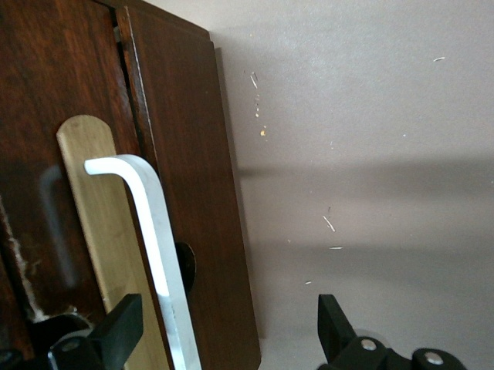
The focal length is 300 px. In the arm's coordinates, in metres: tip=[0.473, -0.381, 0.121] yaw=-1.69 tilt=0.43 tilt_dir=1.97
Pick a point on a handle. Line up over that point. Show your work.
Handle: at (154, 239)
Where the gripper would land: (289, 215)
Error right in the picture ≈ -0.023 m
Error up in the picture ≈ 0.048 m, after correcting for the viewing angle (in raw pixels, the point is below the landing spot)
Picture right, in the arm's axes = (cos(yaw), sin(yaw)) = (cos(-1.69), sin(-1.69)) = (-0.119, -0.993)
Picture up, in the arm's axes = (-sin(yaw), cos(yaw)) = (0.993, -0.119)
Move = error right * picture right + error up * picture up = -0.023 * (-0.119, -0.993) + 0.048 * (0.993, -0.119) = (0.050, 0.017) m
New position = tip + move = (0.473, -0.381) + (0.050, 0.017) = (0.523, -0.364) m
Length of the move = sqrt(0.050^2 + 0.017^2) = 0.053 m
Lined up already (within 0.02 m)? 0.053 >= 0.02, so no
